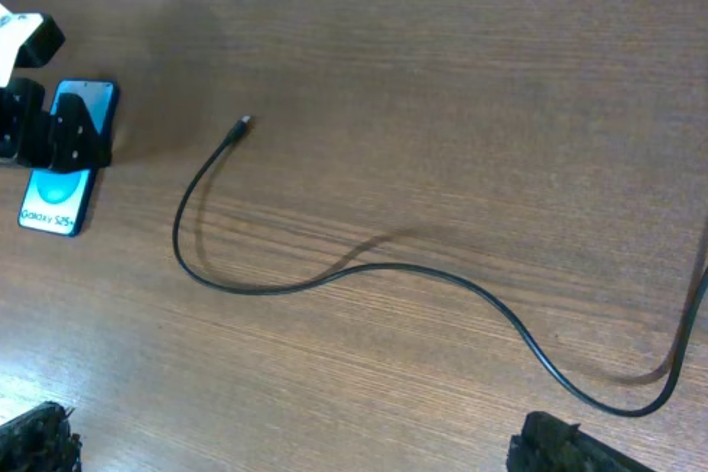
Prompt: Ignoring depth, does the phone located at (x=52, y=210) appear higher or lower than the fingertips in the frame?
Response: higher

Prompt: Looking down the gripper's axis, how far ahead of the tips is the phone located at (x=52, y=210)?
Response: 35.9cm

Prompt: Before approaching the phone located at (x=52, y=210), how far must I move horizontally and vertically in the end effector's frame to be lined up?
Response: 24.1cm left, then 7.4cm down

